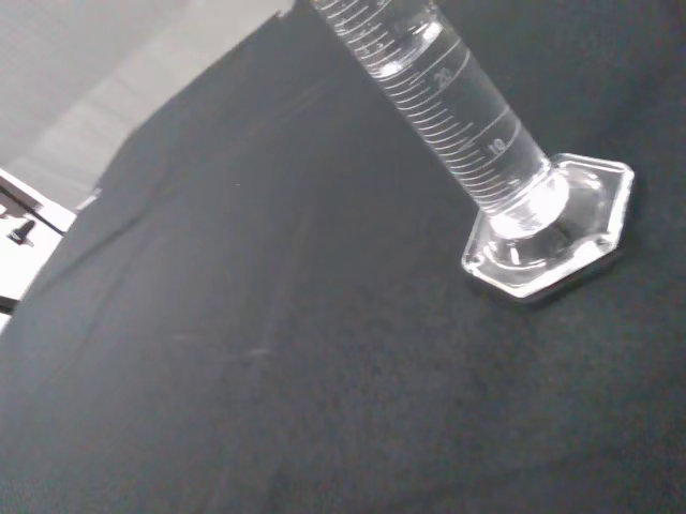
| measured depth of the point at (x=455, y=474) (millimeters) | 188 |
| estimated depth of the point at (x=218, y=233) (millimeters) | 446 |
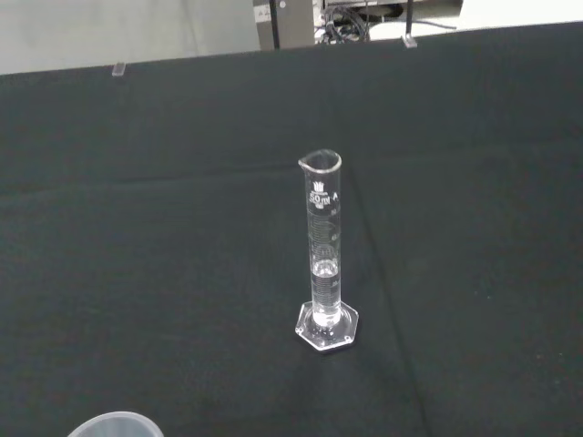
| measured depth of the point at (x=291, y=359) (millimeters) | 509 |
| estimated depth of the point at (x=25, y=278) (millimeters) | 603 |
